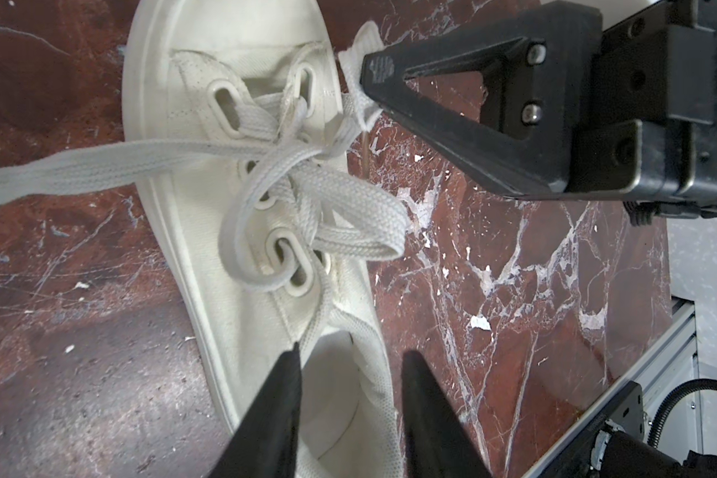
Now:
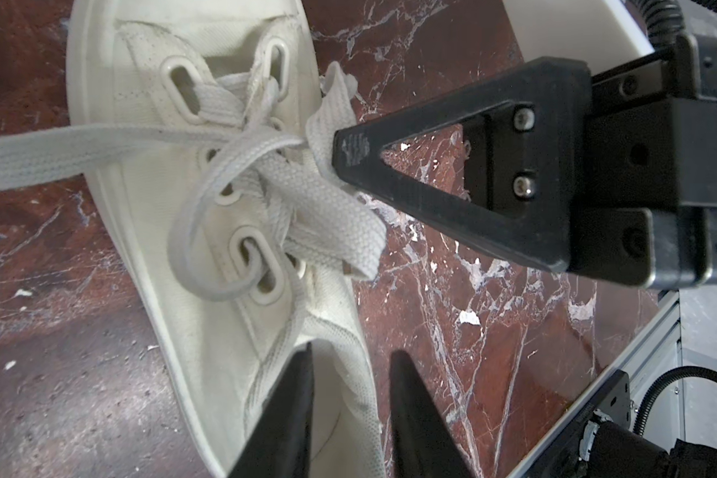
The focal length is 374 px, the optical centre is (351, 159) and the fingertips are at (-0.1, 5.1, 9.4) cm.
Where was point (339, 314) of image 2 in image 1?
[360, 308]
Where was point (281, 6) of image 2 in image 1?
[309, 34]
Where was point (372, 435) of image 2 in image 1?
[389, 420]
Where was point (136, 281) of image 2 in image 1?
[178, 277]
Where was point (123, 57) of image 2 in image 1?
[176, 81]
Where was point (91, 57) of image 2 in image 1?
[148, 81]
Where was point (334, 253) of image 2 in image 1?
[359, 242]
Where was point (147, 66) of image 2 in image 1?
[196, 88]
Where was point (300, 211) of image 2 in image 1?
[328, 211]
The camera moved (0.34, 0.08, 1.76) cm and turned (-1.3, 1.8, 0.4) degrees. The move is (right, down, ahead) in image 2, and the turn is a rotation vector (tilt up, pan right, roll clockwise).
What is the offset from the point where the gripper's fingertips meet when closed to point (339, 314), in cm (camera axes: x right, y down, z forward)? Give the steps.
Same point in image 1: (360, 308)
Lens distortion: small
Without the rotation = (360, 308) rotated by (1.3, -1.8, -0.4) degrees = (349, 298)
Shift in y = 298 - 314 = -16 px
Pixels from centre = 298 - 159 = 139 px
Depth = (focal length * move down - pixels from centre * move ahead) / shift = (374 * 0.08 - 139 * 1.76) / (-16) = (29.92 - 244.64) / (-16) = -214.72 / (-16) = 13.4 cm
Right of the camera ≈ -0.4 cm
Down from the camera ≈ 5.2 cm
Offset = (right, down, depth) - fingertips = (-0.4, 5.2, 13.4) - (-0.1, 5.1, 9.4) = (-0.3, 0.1, 4.0) cm
Would the fingertips close on that exact spot? no
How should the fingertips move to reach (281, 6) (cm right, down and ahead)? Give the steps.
Same point in image 1: (309, 34)
Lens distortion: small
Without the rotation = (309, 34) rotated by (1.3, -1.8, -0.4) degrees = (296, 24)
Shift in y = 24 - 6 = 18 px
Pixels from centre = 24 - 159 = -135 px
Depth = (focal length * move down - pixels from centre * move ahead) / shift = (374 * 0.08 - (-135) * 1.76) / 18 = (29.92 - (-237.6)) / 18 = 267.52 / 18 = 14.9 cm
Right of the camera ≈ -2.8 cm
Down from the camera ≈ -5.7 cm
Offset = (right, down, depth) - fingertips = (-2.8, -5.7, 14.9) - (-0.1, 5.1, 9.4) = (-2.7, -10.8, 5.5) cm
Would the fingertips close on that exact spot? no
